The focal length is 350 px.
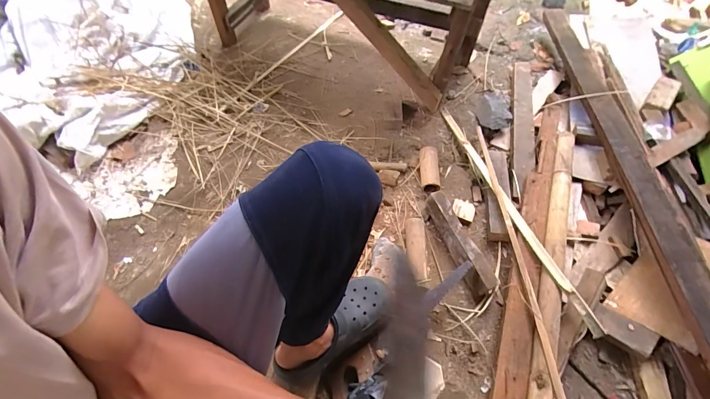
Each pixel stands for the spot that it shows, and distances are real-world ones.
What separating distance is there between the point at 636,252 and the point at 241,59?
1399 mm

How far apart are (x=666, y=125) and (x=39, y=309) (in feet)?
4.63

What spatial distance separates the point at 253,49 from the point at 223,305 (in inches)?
49.60

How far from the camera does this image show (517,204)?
947 mm

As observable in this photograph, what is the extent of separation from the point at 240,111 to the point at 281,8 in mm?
716

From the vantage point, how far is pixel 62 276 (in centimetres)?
24.5

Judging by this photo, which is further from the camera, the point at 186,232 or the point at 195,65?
the point at 195,65

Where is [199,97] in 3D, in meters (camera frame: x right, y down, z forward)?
(-0.527, -0.345, 1.174)

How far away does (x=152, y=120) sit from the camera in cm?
111.9

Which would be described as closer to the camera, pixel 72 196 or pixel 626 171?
pixel 72 196

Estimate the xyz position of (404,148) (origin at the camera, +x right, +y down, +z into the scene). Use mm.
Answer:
(159, -164, 1121)

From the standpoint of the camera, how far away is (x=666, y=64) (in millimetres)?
1242

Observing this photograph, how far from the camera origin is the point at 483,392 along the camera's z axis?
743 mm

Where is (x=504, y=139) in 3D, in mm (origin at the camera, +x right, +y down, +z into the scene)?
(492, -196, 1138)

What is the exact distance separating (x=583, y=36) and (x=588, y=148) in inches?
23.75

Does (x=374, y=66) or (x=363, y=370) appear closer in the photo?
(x=363, y=370)

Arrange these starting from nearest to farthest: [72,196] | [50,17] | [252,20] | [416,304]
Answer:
[416,304], [72,196], [50,17], [252,20]

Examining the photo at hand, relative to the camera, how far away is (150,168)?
3.483ft

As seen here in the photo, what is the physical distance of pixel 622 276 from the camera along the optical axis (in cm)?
83.1

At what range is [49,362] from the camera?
9.48 inches

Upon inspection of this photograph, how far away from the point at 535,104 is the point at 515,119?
0.721 feet

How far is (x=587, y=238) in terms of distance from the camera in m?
0.87

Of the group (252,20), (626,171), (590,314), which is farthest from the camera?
(252,20)
